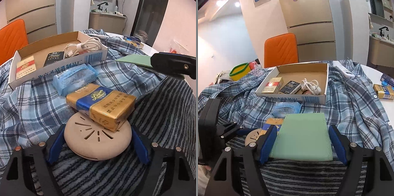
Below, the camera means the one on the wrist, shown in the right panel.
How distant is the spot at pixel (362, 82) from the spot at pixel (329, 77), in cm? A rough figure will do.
~13 cm
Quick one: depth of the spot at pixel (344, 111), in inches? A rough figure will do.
~8 in
